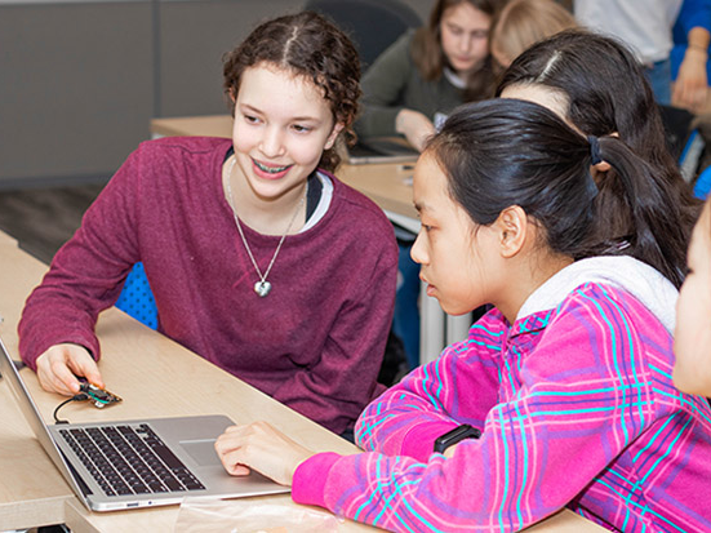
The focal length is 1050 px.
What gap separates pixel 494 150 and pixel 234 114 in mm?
601

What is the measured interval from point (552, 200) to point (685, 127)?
186 centimetres

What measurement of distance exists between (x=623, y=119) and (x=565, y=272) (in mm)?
543

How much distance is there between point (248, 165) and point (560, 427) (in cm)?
74

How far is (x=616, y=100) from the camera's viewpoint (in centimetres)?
160

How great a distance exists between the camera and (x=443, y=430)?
1198 millimetres

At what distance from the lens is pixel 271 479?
112 cm

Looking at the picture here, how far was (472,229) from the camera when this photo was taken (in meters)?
1.16

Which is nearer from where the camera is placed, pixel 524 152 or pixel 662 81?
pixel 524 152

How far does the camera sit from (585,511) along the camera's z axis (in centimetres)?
114

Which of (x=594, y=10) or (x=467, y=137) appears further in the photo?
(x=594, y=10)

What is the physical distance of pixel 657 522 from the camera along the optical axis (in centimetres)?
108

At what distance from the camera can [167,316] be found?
5.56 ft

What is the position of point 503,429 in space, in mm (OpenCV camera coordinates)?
(142, 156, 1003)

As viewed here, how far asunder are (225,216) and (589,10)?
6.94 ft

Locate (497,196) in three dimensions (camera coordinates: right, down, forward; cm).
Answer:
(15, -8, 114)

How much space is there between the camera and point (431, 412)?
4.21 ft

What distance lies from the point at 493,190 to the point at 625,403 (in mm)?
274

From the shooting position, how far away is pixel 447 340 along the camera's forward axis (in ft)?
8.06

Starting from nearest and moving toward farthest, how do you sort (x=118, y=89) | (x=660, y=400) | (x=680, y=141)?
1. (x=660, y=400)
2. (x=680, y=141)
3. (x=118, y=89)

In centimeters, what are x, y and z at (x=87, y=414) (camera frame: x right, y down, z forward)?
(-33, 18, 130)

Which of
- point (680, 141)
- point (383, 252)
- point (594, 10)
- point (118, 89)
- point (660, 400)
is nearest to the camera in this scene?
point (660, 400)

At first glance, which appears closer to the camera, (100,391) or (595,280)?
(595,280)
